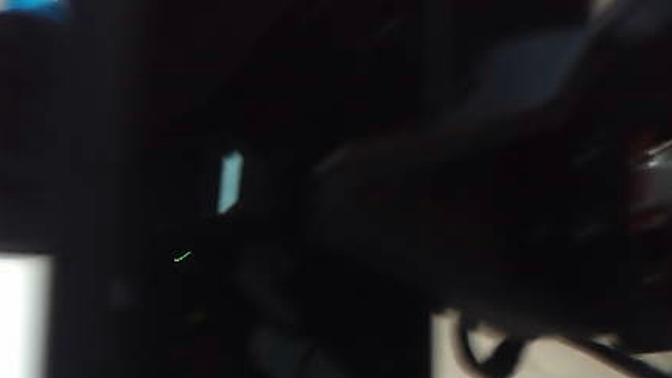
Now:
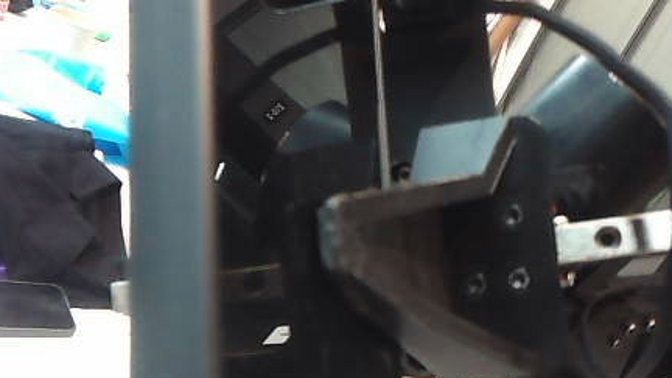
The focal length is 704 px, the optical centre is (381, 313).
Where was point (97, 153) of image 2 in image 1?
hidden
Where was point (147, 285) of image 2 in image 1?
moved
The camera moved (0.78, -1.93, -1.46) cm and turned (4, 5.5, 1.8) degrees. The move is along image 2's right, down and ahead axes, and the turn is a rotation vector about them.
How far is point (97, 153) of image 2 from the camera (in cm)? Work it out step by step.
In image 1: hidden, so can't triangulate
Depth ≈ 86.6 cm
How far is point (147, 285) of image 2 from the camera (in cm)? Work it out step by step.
In image 1: it moved, so can't triangulate
Depth ≈ 7.8 cm
